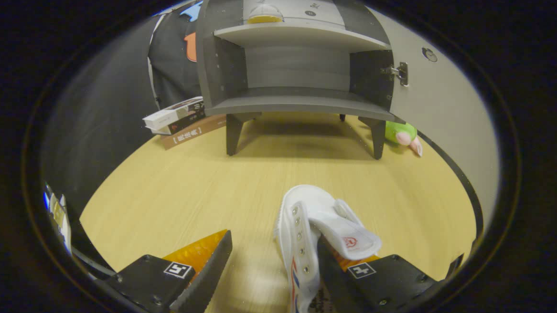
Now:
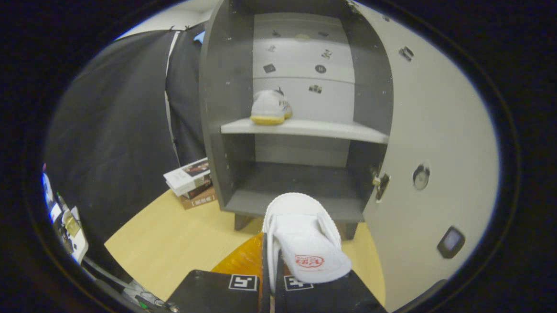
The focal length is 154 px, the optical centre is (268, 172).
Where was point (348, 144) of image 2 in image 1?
[344, 69]
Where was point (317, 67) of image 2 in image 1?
[303, 12]
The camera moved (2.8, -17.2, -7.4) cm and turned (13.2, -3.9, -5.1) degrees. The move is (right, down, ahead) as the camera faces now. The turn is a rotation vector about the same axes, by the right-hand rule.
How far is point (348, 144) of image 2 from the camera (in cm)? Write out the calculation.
Same point in image 1: (344, 69)
Lens distortion: too large to triangulate
Depth ≈ 48.0 cm
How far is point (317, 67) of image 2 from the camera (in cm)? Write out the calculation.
Same point in image 1: (303, 12)
Lens distortion: too large to triangulate
Depth ≈ 37.3 cm
